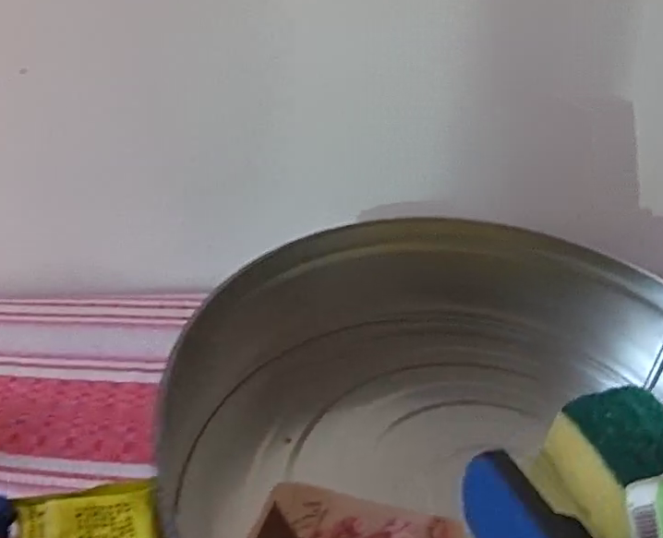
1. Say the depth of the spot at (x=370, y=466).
22.8 centimeters
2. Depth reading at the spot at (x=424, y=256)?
28.0 centimeters
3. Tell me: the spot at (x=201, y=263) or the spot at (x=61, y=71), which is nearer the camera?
the spot at (x=61, y=71)
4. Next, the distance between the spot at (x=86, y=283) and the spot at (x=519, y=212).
27.3 centimeters
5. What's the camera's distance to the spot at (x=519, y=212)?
34.5 centimeters
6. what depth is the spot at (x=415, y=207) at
33.1 centimeters
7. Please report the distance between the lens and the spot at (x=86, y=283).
32.0 centimeters
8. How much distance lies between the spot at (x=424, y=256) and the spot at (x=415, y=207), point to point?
6.0 centimeters
